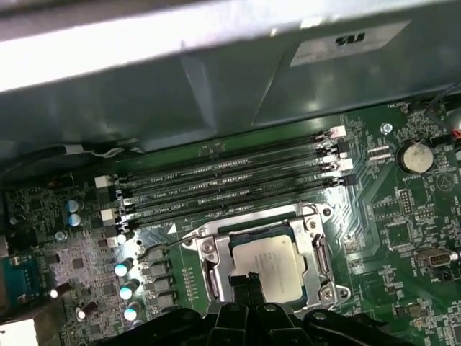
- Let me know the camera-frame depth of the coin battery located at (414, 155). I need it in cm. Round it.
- Approximately 19 cm
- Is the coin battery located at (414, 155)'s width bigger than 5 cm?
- No
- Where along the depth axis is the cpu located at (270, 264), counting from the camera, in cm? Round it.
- Approximately 18 cm
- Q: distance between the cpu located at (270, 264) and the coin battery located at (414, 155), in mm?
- Approximately 119 mm
